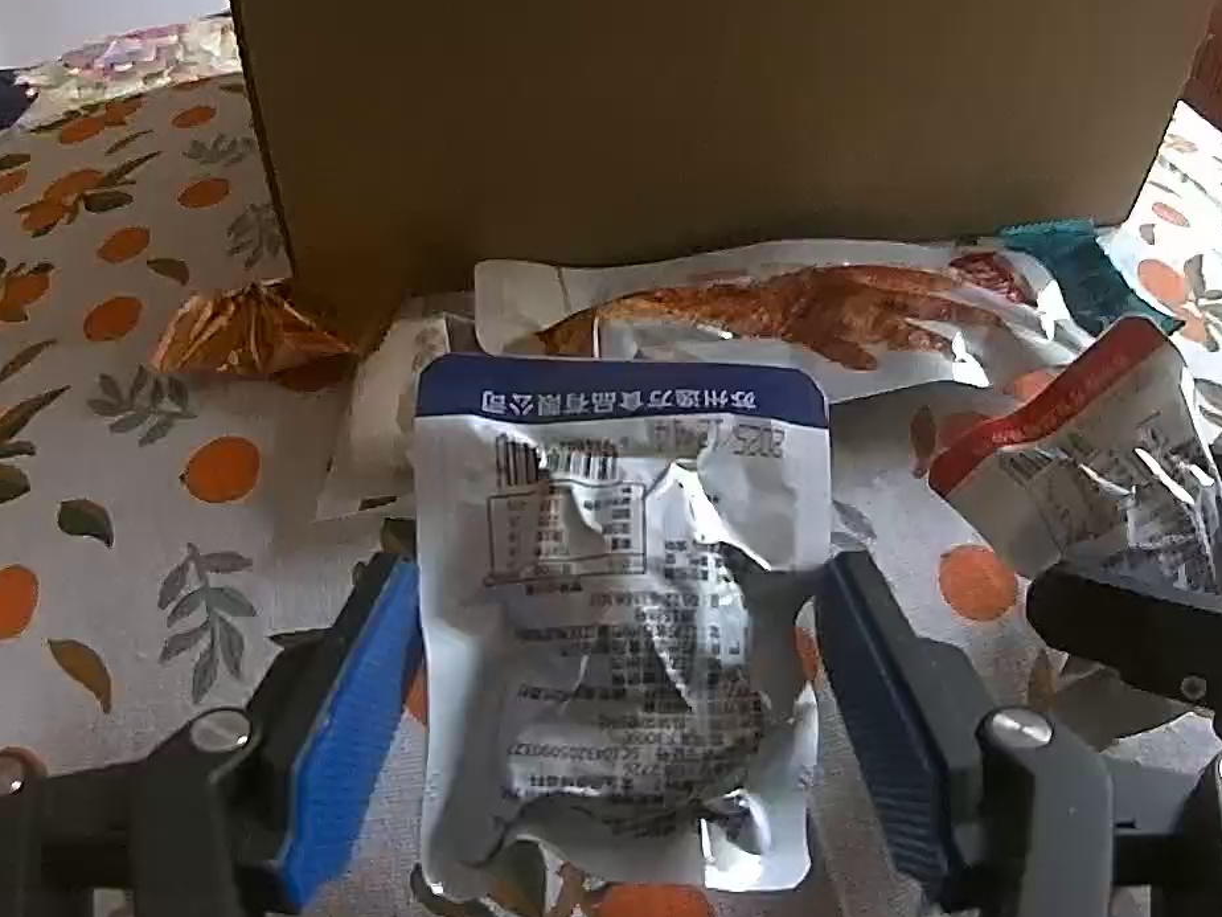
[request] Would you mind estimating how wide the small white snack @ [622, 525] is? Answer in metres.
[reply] Something like 0.054 metres.
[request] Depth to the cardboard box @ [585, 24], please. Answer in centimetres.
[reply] Depth: 17.7 centimetres.
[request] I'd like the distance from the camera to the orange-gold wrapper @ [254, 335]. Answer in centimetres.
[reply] Looks like 19.5 centimetres.
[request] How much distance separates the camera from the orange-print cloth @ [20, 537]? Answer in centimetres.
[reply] 15.8 centimetres from the camera.
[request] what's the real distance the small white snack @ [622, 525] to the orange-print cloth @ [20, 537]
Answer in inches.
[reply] roughly 6.2 inches
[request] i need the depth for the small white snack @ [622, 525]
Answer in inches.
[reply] 4.4 inches or so.
